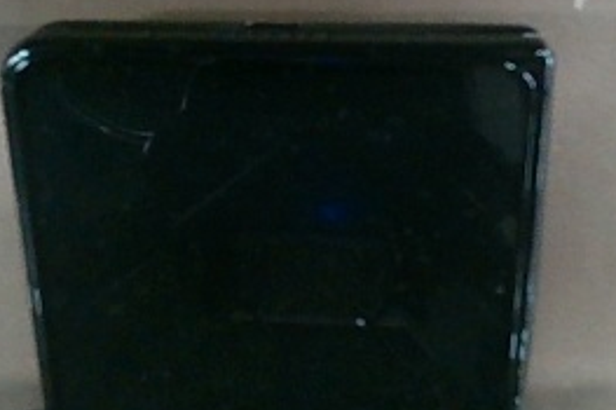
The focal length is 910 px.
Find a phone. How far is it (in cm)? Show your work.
Pixel: (277, 216)
Edges: (40, 351), (525, 351)
Span in pixels = 525 - 40 = 485 px
Physical span ≈ 7.0 cm
Distance from the camera = focal length * physical span / span in pixels = 910 * 7.0 / 485 = 13.1 cm
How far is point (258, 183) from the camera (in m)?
0.121
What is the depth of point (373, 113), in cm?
11.8
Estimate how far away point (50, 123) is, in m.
0.119
